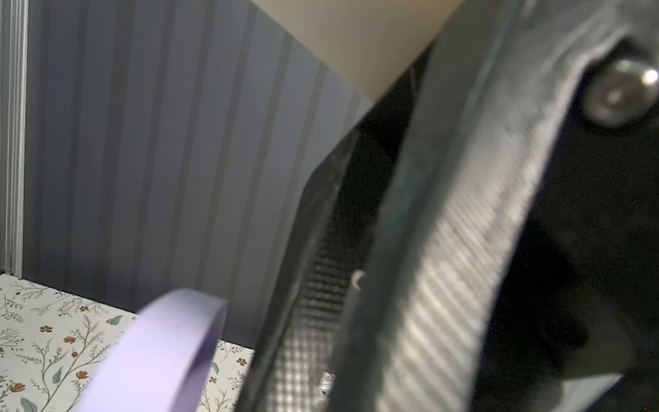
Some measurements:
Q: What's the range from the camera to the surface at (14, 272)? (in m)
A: 0.673m
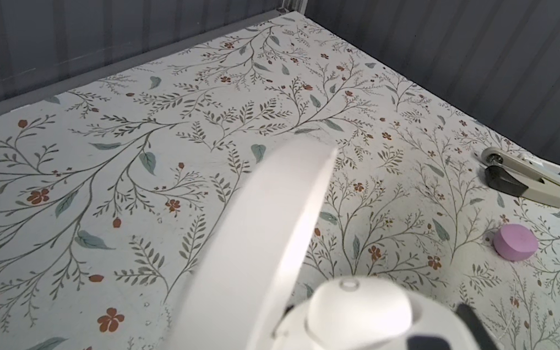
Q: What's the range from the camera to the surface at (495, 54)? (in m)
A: 0.632m
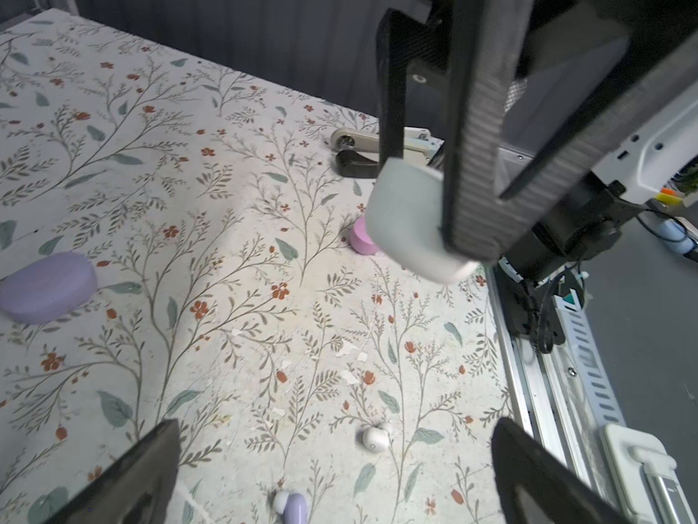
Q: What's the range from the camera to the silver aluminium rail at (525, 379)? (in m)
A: 0.352m
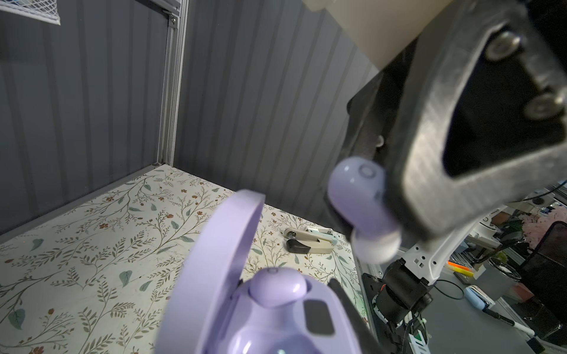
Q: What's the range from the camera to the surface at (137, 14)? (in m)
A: 0.475m
